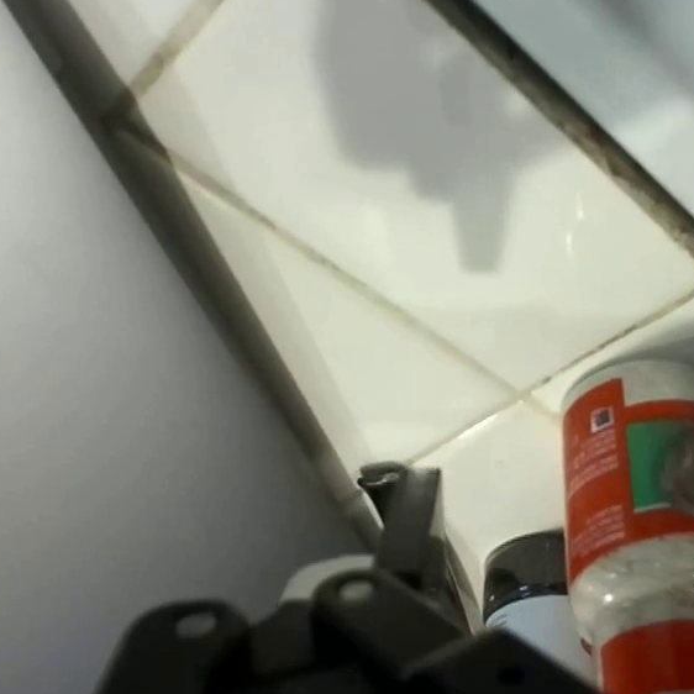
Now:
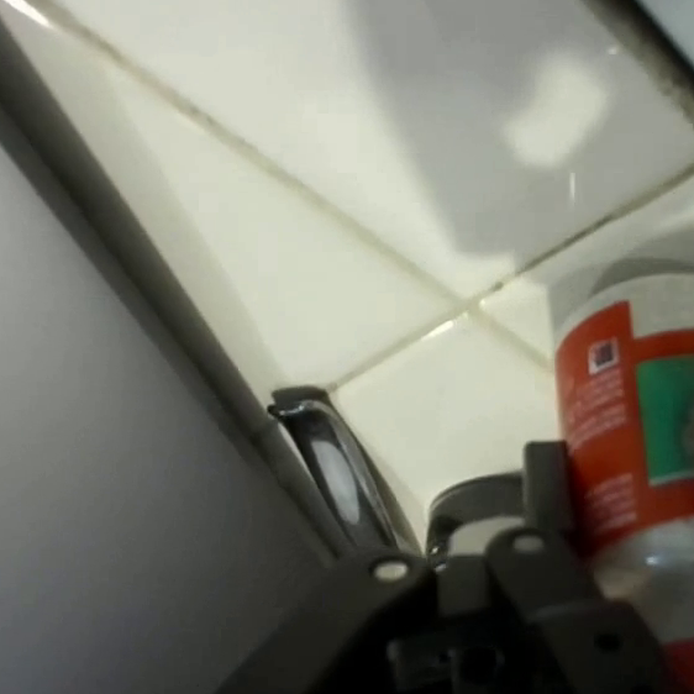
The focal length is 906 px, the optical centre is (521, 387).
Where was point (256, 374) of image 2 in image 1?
[349, 454]
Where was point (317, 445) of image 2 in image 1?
[395, 510]
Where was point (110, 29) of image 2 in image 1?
[267, 208]
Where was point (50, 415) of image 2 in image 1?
[193, 492]
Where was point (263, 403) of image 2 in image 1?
[353, 476]
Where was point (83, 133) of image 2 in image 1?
[237, 279]
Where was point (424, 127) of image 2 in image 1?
[493, 267]
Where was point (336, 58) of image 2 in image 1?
[430, 222]
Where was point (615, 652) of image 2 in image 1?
on the gripper
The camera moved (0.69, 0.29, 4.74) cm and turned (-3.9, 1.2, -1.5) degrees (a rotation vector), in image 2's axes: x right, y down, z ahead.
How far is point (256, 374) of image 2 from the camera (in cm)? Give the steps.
In image 1: (349, 454)
Lens distortion: small
With the camera's turn undone = (349, 454) rotated by (3.9, -1.2, 1.5) degrees = (329, 388)
Disparity in x = 329 - 256 = 73 px
Pixels from centre = 329 - 521 = -192 px
Depth = (focal length * move right - pixels from centre * move ahead) / disparity = (906 * 0.69 - (-192) * 4.74) / 73 = (625.14 - (-910.08)) / 73 = 1535.22 / 73 = 21.0 cm
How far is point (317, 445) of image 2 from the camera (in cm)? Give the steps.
In image 1: (395, 510)
Lens distortion: small
With the camera's turn undone = (395, 510) rotated by (3.9, -1.2, 1.5) degrees = (374, 444)
Disparity in x = 374 - 317 = 57 px
Pixels from centre = 374 - 521 = -147 px
Depth = (focal length * move right - pixels from centre * move ahead) / disparity = (906 * 0.69 - (-147) * 4.74) / 57 = (625.14 - (-696.78)) / 57 = 1321.92 / 57 = 23.2 cm
